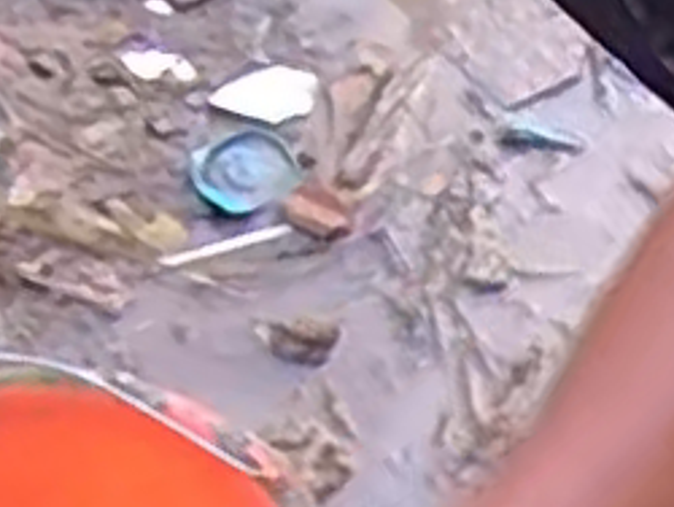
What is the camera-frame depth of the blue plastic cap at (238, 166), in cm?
89.2
